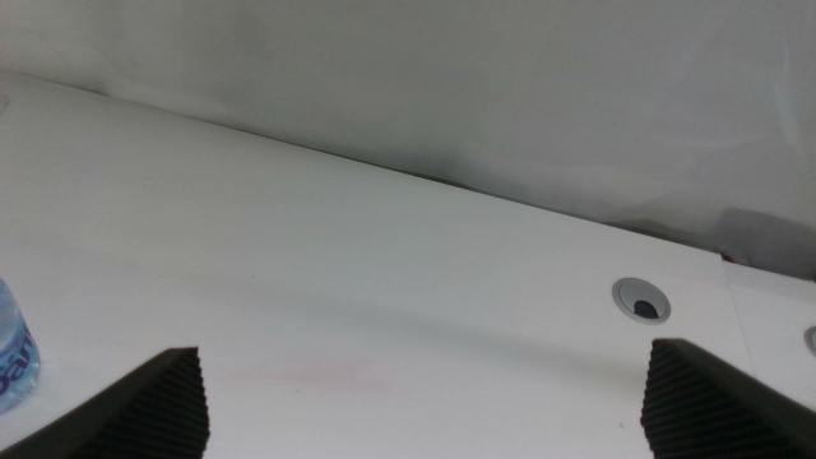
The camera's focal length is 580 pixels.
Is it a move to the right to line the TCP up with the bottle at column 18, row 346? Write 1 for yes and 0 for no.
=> 0
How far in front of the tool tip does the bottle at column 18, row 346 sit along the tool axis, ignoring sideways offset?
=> around 0.210 m
